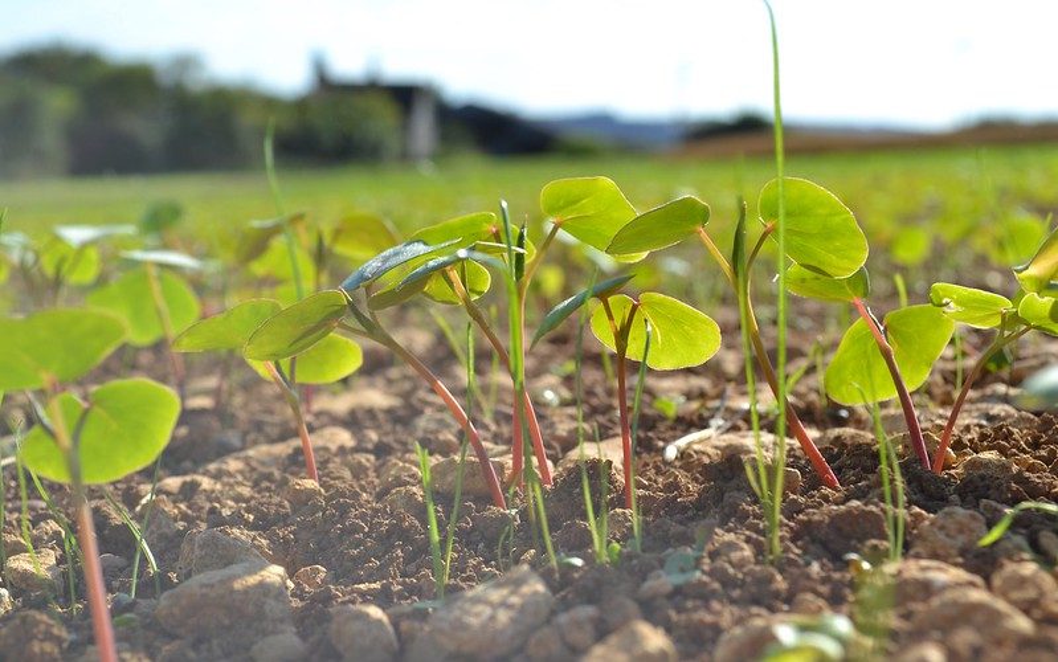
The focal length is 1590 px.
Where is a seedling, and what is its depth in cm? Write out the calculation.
Pixel: (464, 291)
Edge pixels: (440, 225), (548, 482)
Size in pixels = √((548 - 440)² + (482 - 225)²) = 279 px
Real size ≈ 5.3 cm
Distance from the camera = focal length · real size / size in pixels = 1590 · 5.3 / 279 = 30.2 cm
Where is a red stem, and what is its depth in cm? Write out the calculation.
Pixel: (769, 374)
Edge pixels: (701, 228), (830, 487)
Size in pixels = √((830 - 701)² + (487 - 228)²) = 289 px
Real size ≈ 5.5 cm
Distance from the camera = focal length · real size / size in pixels = 1590 · 5.5 / 289 = 30.3 cm
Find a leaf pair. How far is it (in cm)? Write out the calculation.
Pixel: (282, 336)
Edge pixels: (176, 338), (359, 346)
Size in pixels = √((359 - 176)² + (346 - 338)²) = 183 px
Real size ≈ 3.5 cm
Distance from the camera = focal length · real size / size in pixels = 1590 · 3.5 / 183 = 30.4 cm
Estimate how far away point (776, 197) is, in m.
0.291
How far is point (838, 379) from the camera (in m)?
0.318
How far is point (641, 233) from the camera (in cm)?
28.6
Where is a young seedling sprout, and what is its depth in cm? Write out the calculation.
Pixel: (805, 246)
Edge pixels: (686, 196), (837, 482)
Size in pixels = √((837 - 686)² + (482 - 196)²) = 323 px
Real size ≈ 5.9 cm
Distance from the camera = focal length · real size / size in pixels = 1590 · 5.9 / 323 = 29.0 cm
